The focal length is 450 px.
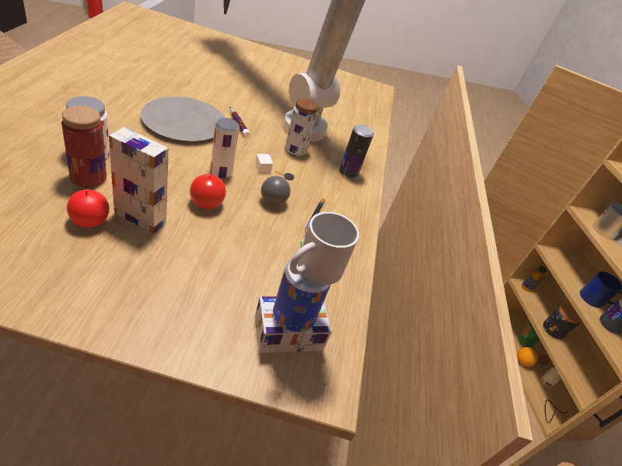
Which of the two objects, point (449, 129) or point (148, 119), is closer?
point (148, 119)

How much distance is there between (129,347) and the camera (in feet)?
2.31

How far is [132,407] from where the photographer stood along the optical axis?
1402 mm

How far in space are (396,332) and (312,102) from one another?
0.70 m

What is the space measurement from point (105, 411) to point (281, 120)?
3.361 feet

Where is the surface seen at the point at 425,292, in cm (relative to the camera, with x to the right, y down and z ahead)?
(29.6, 15.4, 116.8)

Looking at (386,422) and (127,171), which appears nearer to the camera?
(127,171)

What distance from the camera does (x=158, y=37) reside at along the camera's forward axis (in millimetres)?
1520

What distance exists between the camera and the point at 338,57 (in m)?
1.12

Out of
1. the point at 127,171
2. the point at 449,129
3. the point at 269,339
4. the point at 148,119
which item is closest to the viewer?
the point at 269,339

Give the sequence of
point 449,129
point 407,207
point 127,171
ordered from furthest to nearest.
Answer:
point 407,207, point 449,129, point 127,171

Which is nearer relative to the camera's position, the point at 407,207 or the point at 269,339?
the point at 269,339

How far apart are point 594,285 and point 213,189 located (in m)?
1.38

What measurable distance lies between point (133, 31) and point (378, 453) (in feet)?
4.91

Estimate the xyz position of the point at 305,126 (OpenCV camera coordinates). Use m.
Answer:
(-0.013, -0.268, 1.134)

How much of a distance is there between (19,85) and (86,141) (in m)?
0.46

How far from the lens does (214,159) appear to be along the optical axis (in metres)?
1.03

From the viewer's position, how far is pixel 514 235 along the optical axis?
1826 mm

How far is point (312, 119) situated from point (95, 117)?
50.0cm

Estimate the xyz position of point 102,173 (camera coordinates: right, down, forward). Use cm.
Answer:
(-42.9, -12.2, 93.0)

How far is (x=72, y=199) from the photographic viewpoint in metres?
0.82

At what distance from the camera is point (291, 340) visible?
0.74 m

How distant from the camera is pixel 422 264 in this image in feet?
4.18
